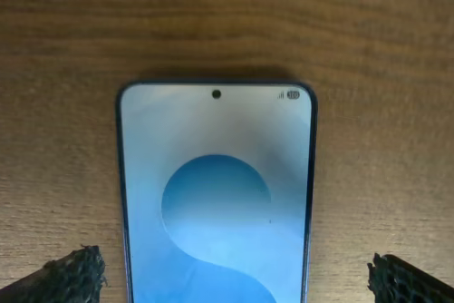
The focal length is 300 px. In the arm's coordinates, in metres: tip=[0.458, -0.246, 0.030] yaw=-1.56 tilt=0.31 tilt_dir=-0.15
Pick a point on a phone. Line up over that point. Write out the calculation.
Phone: at (217, 137)
Where the gripper would land: (237, 237)
Offset right in the picture ≈ -0.008 m
Offset up in the picture ≈ 0.040 m
Picture right, in the arm's axes = (cos(yaw), sin(yaw)) = (cos(-1.56), sin(-1.56)) = (0.011, -1.000)
Picture up, in the arm's axes = (-sin(yaw), cos(yaw)) = (1.000, 0.011)
Move = offset right × picture right + offset up × picture up = -0.008 × (0.011, -1.000) + 0.040 × (1.000, 0.011) = (0.040, 0.008) m
Goal = tip + move = (0.458, -0.246) + (0.040, 0.008) = (0.498, -0.238) m
Distance to move = √(0.040² + 0.008²) = 0.041 m
Lined up already (within 0.02 m)? 0.041 ≥ 0.02, so no
